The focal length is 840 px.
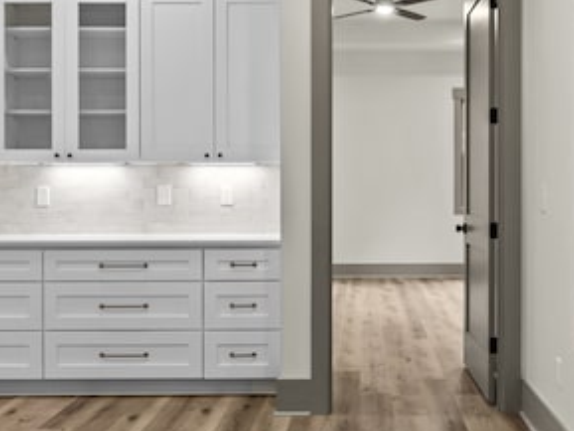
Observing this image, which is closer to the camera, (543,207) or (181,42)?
(543,207)

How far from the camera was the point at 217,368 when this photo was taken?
180 inches

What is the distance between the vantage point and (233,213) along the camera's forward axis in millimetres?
5138

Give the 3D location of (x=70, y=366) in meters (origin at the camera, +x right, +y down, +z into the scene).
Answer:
(-1.15, 0.81, 4.65)

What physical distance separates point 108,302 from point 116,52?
141 cm

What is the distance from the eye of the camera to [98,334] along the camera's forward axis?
4628mm

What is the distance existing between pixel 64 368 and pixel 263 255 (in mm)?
1232

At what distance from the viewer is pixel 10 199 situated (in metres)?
5.30

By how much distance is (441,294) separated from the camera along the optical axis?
8.69 meters

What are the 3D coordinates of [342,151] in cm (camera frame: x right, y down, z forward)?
(71, -79, 1049)

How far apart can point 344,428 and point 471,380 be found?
1.20 m

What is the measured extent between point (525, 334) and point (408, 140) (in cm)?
659

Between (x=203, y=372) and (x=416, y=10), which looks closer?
(x=203, y=372)

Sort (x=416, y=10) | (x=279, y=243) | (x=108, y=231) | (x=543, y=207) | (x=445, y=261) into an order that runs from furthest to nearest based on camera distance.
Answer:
(x=445, y=261) → (x=416, y=10) → (x=108, y=231) → (x=279, y=243) → (x=543, y=207)

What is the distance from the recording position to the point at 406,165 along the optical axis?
409 inches

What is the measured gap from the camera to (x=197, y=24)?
188 inches

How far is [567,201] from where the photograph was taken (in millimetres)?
3140

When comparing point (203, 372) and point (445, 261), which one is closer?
point (203, 372)

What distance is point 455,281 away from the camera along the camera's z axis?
9.97m

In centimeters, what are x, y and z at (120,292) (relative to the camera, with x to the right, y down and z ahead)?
(-89, 42, 462)

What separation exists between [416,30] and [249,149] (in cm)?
552

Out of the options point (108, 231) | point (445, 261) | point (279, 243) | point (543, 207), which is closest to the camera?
point (543, 207)

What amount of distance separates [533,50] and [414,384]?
2033mm
